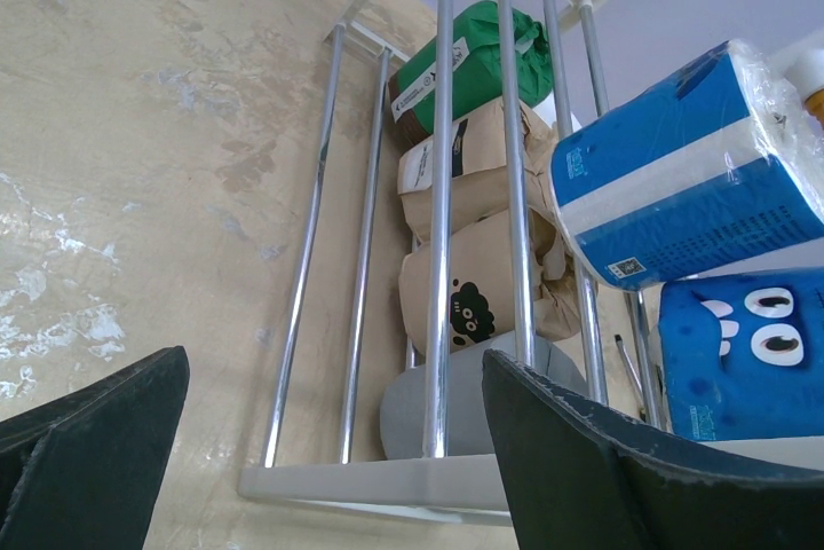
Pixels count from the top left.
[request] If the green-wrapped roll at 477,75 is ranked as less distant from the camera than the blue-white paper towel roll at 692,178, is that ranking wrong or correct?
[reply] Wrong.
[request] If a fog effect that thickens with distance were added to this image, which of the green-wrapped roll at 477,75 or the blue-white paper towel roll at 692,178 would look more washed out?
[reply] The green-wrapped roll.
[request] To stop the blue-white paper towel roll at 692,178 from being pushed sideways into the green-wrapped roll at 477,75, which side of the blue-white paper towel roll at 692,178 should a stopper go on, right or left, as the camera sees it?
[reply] Left.
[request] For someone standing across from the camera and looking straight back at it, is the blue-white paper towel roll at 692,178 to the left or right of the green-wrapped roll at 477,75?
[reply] Left.
